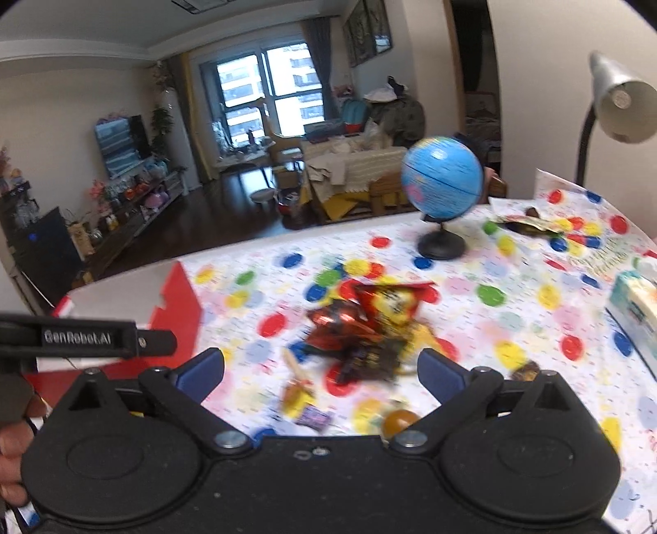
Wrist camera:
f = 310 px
The range offset of the surface at <348, 30> beyond the surface at <325, 339> is 262 cm.
Checking the surface at <531, 221> against the surface at <144, 168>, the one with less depth is the surface at <531, 221>.
The scene depth at the surface at <72, 265> is 181 cm.
The surface at <325, 194> appears at a camera distance of 203 cm.
The photo places the surface at <99, 252> at a depth of 219 cm.
